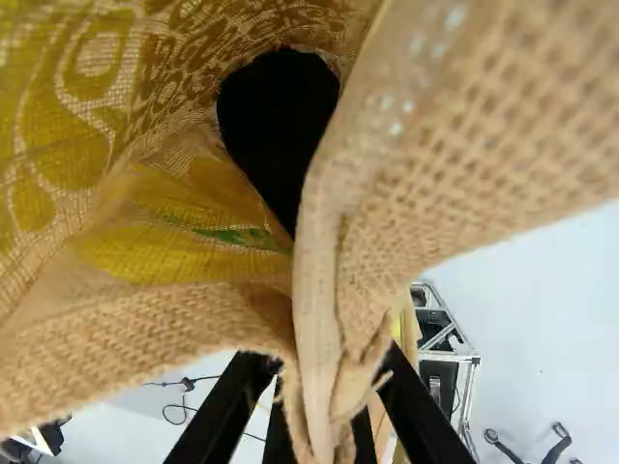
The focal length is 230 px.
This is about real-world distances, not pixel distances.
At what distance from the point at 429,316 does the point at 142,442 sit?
245.4 cm

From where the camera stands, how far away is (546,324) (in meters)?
1.072

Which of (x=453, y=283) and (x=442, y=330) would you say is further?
(x=453, y=283)

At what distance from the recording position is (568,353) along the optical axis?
42.88 inches

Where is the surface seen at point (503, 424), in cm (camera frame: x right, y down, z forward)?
(102.6, 100.3, 125.6)

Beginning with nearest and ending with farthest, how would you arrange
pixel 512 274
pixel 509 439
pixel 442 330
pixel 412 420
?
pixel 412 420 → pixel 442 330 → pixel 512 274 → pixel 509 439

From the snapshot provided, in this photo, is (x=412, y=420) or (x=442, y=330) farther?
(x=442, y=330)

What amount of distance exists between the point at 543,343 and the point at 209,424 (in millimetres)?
1569

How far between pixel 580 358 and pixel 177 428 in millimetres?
2517

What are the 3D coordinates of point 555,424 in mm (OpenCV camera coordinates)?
(1282, 978, 1198)

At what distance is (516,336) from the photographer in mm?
1112

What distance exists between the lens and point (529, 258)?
1007mm

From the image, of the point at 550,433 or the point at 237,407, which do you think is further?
the point at 550,433

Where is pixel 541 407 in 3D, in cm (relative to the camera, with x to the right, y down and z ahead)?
(117.8, 86.5, 118.8)

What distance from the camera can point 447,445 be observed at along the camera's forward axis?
0.081 meters

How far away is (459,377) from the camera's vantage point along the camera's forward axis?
0.668 meters

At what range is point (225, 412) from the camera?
0.093m

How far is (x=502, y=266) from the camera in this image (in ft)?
3.399

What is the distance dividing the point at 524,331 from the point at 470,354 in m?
0.732

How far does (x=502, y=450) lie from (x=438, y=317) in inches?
48.19

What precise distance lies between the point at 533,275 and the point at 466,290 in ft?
0.914

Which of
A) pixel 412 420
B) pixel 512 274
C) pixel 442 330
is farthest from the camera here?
pixel 512 274

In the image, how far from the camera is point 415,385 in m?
0.103
